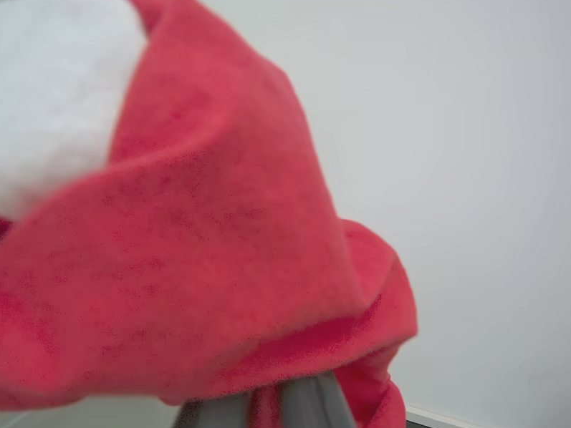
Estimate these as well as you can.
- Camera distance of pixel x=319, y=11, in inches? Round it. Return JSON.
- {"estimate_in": 22}
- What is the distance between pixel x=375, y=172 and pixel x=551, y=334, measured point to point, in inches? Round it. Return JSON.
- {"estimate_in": 15}
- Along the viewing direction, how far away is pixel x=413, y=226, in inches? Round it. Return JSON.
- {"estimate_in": 23}
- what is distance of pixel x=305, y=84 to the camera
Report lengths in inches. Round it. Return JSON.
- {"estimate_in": 24}
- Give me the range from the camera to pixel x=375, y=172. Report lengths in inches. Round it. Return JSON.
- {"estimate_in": 23}
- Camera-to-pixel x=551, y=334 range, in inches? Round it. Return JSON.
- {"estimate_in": 21}
